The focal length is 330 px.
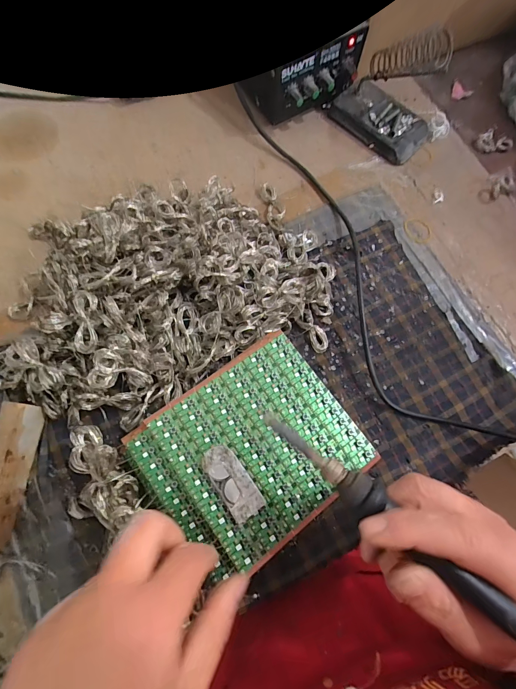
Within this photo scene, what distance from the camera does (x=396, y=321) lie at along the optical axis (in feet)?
1.058

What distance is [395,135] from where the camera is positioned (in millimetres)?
376

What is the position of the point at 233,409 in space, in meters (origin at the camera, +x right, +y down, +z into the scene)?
(-0.018, 0.050, 0.255)

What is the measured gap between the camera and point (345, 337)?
31.6cm

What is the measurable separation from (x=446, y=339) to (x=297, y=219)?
190 millimetres

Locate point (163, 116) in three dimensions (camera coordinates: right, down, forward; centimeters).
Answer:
(-10.6, -25.8, 37.8)

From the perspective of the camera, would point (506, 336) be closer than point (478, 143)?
Yes

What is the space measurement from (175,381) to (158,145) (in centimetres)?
26.6

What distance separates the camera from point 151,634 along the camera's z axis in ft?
0.440

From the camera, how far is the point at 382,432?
11.50 inches

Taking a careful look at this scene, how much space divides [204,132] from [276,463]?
359mm

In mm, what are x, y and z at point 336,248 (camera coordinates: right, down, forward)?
(81, -99, 343)

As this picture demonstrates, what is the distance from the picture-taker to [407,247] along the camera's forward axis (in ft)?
1.137

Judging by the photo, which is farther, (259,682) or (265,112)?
(265,112)

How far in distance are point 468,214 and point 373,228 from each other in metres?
0.110

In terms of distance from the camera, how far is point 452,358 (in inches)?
12.36

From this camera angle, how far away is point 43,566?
0.248 m

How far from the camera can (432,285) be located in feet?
1.094

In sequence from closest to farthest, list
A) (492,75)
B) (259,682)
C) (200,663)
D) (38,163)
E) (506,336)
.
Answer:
(200,663)
(259,682)
(506,336)
(38,163)
(492,75)

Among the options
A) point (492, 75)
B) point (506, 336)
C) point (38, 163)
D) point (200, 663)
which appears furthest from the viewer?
point (492, 75)

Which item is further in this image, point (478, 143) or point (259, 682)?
point (478, 143)

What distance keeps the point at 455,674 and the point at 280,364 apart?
217mm

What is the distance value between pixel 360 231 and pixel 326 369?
0.504 feet
